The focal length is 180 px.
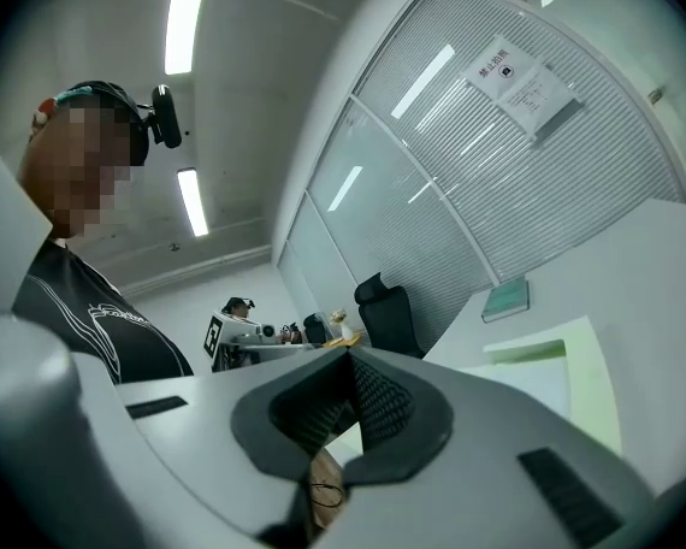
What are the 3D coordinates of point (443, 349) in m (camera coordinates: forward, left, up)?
(0.603, -0.370, -0.287)

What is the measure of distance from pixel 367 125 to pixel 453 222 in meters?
0.936

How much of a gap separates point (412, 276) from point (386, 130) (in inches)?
40.97

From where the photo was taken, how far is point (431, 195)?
3.124ft

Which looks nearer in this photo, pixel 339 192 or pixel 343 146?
pixel 343 146

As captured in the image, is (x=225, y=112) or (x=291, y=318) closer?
(x=225, y=112)

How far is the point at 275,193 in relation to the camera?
2.708 m

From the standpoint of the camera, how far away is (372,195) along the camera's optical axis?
4.255 feet

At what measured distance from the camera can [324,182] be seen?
1691mm

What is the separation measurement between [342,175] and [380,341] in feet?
4.740

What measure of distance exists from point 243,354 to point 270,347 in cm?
4.5

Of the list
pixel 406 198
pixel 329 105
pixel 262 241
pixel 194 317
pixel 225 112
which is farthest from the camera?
pixel 262 241

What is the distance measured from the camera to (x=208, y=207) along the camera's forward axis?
283.1 centimetres

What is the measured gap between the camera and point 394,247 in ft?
4.299

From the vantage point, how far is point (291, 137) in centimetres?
187.0

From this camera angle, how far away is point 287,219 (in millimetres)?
2644

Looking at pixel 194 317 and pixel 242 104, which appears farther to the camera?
pixel 194 317

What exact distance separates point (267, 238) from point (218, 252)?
112.9 centimetres

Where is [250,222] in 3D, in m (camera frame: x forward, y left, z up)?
(3.486, 1.927, 1.064)

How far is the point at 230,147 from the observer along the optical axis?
6.608ft

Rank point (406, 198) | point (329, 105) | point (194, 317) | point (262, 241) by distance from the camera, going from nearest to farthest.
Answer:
point (406, 198)
point (329, 105)
point (194, 317)
point (262, 241)

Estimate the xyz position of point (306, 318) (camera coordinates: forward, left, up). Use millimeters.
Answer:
(3013, 616, -740)

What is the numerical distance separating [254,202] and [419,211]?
10.860 ft
